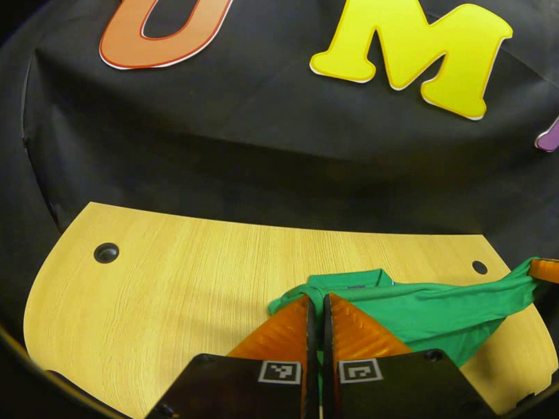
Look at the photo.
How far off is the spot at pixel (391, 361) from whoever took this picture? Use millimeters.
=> roughly 59 mm
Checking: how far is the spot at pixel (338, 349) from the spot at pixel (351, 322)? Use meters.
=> roughly 0.027 m
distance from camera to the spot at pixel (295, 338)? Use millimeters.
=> roughly 92 mm
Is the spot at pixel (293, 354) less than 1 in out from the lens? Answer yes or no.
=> no
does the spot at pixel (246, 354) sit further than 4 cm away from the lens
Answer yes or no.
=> yes
